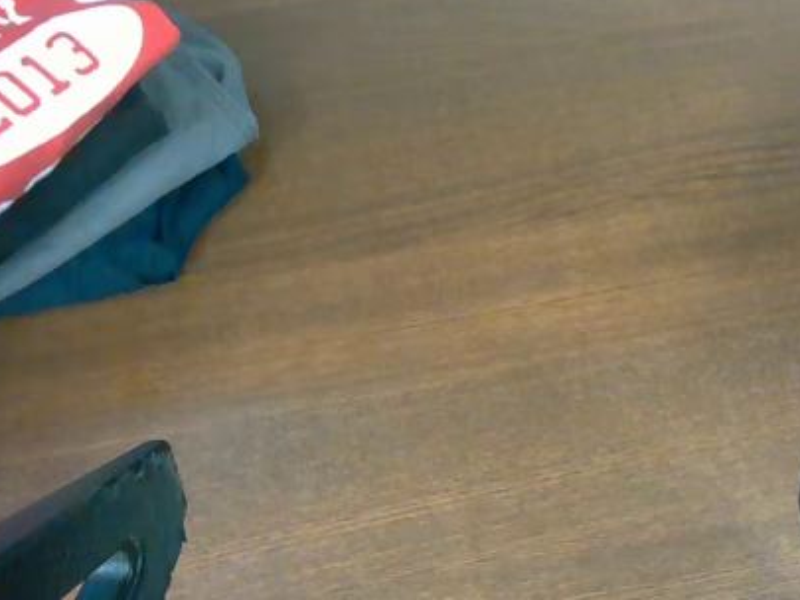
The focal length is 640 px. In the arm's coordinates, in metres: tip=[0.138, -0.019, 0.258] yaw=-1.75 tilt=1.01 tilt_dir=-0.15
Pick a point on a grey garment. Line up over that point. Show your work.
Grey garment: pixel (194, 89)
Where the gripper would land: (511, 588)
Offset right in the image ≈ -0.211 m
Offset up in the image ≈ 0.289 m
Image right, in the arm's axes = (cos(yaw), sin(yaw)) = (cos(-1.75), sin(-1.75)) = (-0.178, -0.984)
Image up, in the arm's axes = (-sin(yaw), cos(yaw)) = (0.984, -0.178)
Move = offset right * image right + offset up * image up = -0.211 * (-0.178, -0.984) + 0.289 * (0.984, -0.178) = (0.322, 0.156) m
Target = tip + move = (0.138, -0.019) + (0.322, 0.156) = (0.460, 0.137) m
Length of the move = sqrt(0.322^2 + 0.156^2) = 0.358 m
Lined up before the move (within 0.02 m)? 0.358 >= 0.02, so no
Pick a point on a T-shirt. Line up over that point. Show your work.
T-shirt: pixel (6, 54)
Where the gripper would land: (511, 588)
Offset right in the image ≈ -0.277 m
Offset up in the image ≈ 0.250 m
Image right, in the arm's axes = (cos(yaw), sin(yaw)) = (cos(-1.75), sin(-1.75)) = (-0.178, -0.984)
Image up, in the arm's axes = (-sin(yaw), cos(yaw)) = (0.984, -0.178)
Move = offset right * image right + offset up * image up = -0.277 * (-0.178, -0.984) + 0.250 * (0.984, -0.178) = (0.295, 0.228) m
Target = tip + move = (0.138, -0.019) + (0.295, 0.228) = (0.433, 0.209) m
Length of the move = sqrt(0.295^2 + 0.228^2) = 0.373 m
Lined up before the move (within 0.02 m)? 0.373 >= 0.02, so no
